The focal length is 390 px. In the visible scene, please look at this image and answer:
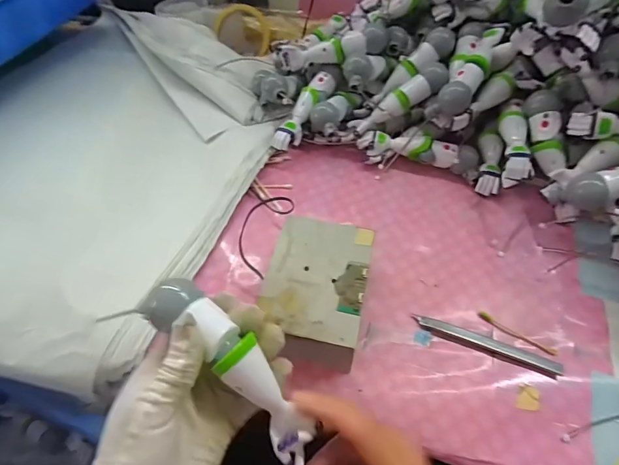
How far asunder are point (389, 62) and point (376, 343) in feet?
1.21

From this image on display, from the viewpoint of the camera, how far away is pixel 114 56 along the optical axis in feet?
2.50

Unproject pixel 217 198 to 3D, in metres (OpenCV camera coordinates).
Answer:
(-0.110, -0.041, 0.464)

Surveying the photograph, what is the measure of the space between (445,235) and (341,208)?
124 millimetres

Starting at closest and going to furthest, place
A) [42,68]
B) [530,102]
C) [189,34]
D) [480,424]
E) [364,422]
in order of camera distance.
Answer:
[364,422]
[480,424]
[530,102]
[189,34]
[42,68]

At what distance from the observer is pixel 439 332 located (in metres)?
0.38

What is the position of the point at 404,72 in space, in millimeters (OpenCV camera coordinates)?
(123, -208, 504)

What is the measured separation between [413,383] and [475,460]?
0.07 m

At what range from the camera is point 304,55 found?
51.8cm

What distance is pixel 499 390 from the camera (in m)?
0.34

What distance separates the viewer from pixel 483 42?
0.49m

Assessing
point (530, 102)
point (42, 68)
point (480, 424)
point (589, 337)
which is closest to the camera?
point (480, 424)

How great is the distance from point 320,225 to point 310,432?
198 mm

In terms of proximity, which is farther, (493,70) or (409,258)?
(493,70)

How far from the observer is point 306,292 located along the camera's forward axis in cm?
34.5

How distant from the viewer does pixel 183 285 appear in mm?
253

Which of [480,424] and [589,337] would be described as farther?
[589,337]

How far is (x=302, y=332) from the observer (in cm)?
32.2

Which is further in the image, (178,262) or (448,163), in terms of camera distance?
(448,163)

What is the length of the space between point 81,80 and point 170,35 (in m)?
0.22

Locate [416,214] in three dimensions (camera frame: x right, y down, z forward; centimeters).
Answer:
(12.8, -2.1, 46.4)

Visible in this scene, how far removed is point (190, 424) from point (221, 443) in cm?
2.7

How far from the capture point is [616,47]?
0.41 meters
